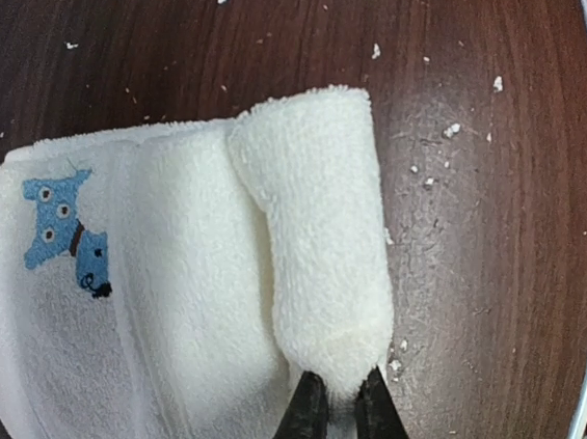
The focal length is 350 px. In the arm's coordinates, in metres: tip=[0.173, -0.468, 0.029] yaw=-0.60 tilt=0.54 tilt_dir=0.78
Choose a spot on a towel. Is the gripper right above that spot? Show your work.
Towel: pixel (188, 265)
Spot straight below the gripper: (340, 381)
Gap right in the picture ≈ -0.042 m
Gap up in the picture ≈ 0.034 m
Picture right, in the arm's axes = (cos(yaw), sin(yaw)) = (cos(-0.60), sin(-0.60)) = (0.825, -0.565)
Picture up, in the arm's axes = (-sin(yaw), cos(yaw)) = (0.565, 0.825)
Move = gap right × picture right + gap up × picture up = -0.042 × (0.825, -0.565) + 0.034 × (0.565, 0.825) = (-0.015, 0.052) m
New position = tip + move = (0.173, -0.468) + (-0.015, 0.052) = (0.158, -0.416) m
Length of the move = √((-0.015)² + 0.052²) = 0.054 m
Lined up (within 0.02 m)? 0.054 ≥ 0.02, so no
